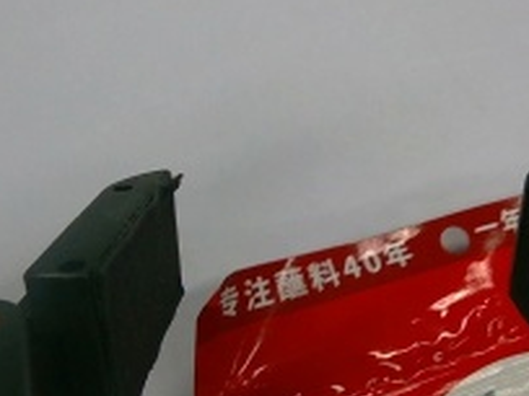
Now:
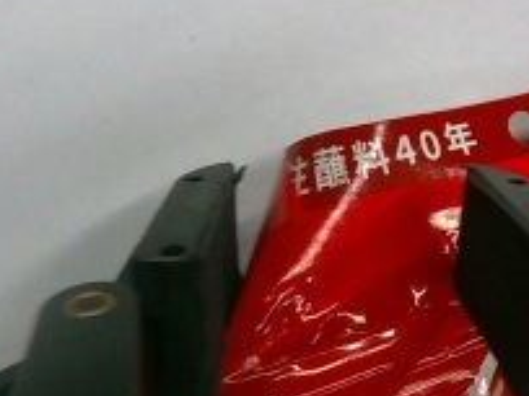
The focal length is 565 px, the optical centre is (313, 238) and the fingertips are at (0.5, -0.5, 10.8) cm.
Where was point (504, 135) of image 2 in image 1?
[437, 248]
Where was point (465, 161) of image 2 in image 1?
[402, 272]
